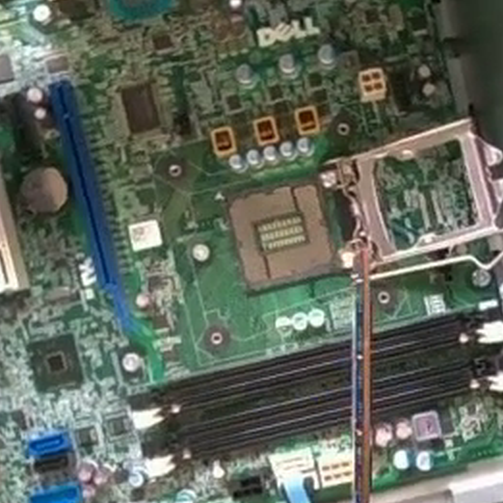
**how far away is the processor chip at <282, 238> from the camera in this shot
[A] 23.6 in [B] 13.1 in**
[B] 13.1 in

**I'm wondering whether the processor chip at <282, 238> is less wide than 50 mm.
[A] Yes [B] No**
[A] Yes

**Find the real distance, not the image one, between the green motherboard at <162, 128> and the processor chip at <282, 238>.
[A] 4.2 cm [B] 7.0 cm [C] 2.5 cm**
[B] 7.0 cm

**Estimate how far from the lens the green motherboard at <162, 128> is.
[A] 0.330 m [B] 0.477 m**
[A] 0.330 m

